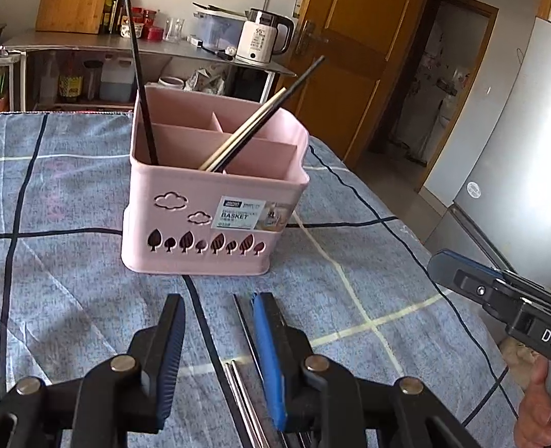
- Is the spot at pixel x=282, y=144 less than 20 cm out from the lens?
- Nope.
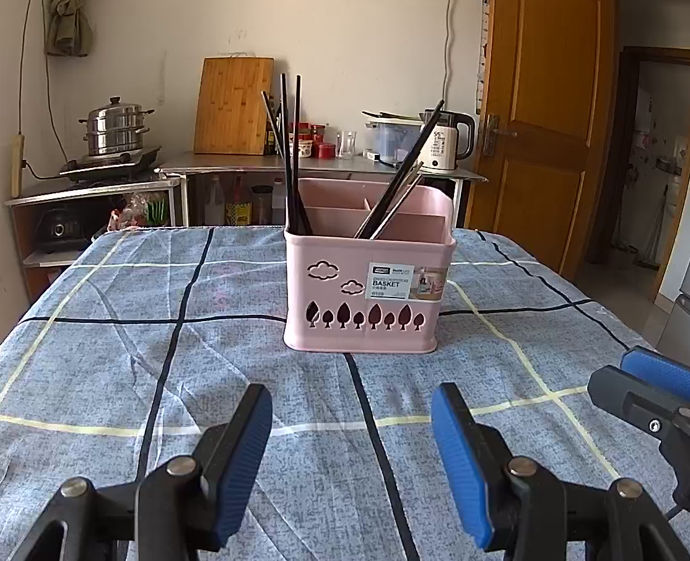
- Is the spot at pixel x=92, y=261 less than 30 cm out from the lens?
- Nope.
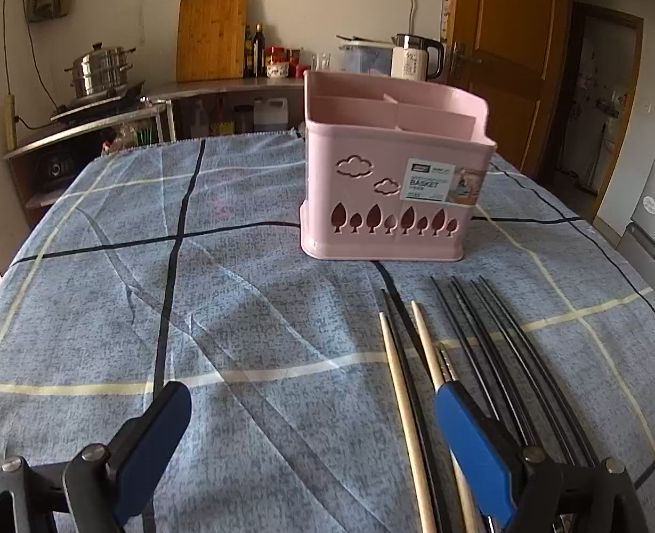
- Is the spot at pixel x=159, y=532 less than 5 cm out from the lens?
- Nope.
